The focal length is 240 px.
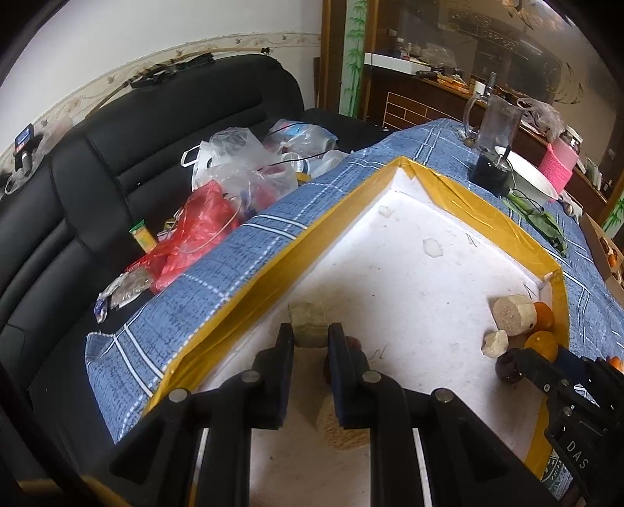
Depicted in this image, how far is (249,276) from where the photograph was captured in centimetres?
16.5

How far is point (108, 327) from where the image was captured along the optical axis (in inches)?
18.08

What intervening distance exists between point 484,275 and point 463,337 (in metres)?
0.077

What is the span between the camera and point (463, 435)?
0.046m

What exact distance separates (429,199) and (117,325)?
2.346 ft

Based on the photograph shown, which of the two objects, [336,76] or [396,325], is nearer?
[396,325]

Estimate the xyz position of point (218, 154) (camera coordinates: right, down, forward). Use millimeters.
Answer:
(-246, -309, 564)

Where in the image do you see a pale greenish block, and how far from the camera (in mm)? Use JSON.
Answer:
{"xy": [308, 324], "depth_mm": 111}

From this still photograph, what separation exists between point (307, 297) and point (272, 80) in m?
1.000

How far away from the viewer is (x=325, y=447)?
0.105m

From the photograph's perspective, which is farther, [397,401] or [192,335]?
[192,335]

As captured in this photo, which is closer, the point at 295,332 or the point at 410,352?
the point at 295,332

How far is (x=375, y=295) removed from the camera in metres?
0.166

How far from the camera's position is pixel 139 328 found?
5.74 inches

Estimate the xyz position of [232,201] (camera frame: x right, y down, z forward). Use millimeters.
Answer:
(-170, -147, 494)

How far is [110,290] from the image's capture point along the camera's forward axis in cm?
52.2

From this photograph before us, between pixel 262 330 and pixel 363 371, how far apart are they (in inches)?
3.08

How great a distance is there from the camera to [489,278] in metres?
0.182
